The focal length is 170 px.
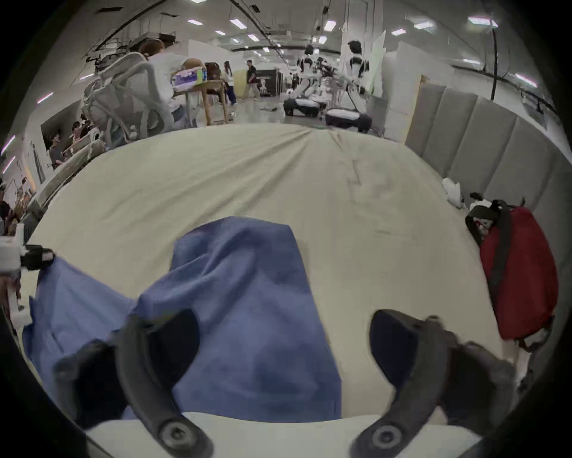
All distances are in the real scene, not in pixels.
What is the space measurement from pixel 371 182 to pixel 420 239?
15.8 centimetres

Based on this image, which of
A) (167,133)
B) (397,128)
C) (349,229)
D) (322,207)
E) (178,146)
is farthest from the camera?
(397,128)

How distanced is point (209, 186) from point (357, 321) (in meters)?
0.309

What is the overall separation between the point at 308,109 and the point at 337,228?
3.294 meters

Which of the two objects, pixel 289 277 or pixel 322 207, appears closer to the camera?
pixel 289 277

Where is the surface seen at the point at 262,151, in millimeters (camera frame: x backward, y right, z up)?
(-396, -58, 194)

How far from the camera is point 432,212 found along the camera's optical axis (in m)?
0.271

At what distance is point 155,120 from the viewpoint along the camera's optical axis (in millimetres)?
724

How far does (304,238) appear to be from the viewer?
0.214 m

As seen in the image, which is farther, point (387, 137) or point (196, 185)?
point (387, 137)

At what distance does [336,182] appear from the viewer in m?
0.311

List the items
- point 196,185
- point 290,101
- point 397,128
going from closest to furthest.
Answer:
1. point 196,185
2. point 397,128
3. point 290,101

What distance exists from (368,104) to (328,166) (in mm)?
3113

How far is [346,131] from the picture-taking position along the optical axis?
0.601m

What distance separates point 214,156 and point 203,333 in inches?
15.12

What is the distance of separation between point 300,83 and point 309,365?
3.662 metres

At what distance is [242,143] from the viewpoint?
438 mm

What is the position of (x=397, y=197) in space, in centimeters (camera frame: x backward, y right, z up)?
(-29.4, 22.8, 6.5)

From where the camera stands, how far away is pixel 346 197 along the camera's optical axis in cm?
27.8

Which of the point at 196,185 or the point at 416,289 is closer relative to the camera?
the point at 416,289

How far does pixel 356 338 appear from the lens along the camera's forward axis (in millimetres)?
133

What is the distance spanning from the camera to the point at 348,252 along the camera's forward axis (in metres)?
0.201

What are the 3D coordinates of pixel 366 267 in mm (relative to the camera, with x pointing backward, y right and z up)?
(-187, 98, -47)
